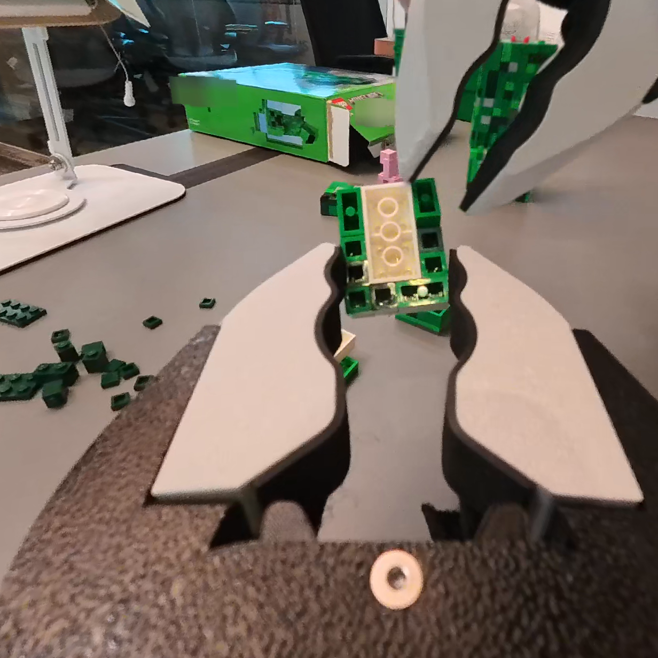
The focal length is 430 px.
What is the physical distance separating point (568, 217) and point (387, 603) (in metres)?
0.425

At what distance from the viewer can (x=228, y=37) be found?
3333 mm

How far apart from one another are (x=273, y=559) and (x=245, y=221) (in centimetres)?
37.3

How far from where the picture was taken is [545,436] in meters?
0.068

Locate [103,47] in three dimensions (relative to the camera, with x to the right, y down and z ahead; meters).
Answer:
(-1.408, -1.811, 2.787)

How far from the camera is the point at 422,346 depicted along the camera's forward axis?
255 millimetres

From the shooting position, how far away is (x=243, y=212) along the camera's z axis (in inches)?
16.38

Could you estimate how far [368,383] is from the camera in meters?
0.236

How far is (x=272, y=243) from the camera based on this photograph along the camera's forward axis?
1.198 ft

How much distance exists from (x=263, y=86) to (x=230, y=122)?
0.082 metres

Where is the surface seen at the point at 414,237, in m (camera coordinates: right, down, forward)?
(0.027, -0.029, 0.128)

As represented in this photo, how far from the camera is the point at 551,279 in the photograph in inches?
11.88

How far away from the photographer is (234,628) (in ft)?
0.169

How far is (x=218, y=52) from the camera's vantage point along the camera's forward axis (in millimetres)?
3334

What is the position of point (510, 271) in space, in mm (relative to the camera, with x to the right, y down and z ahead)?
(143, -46, 315)
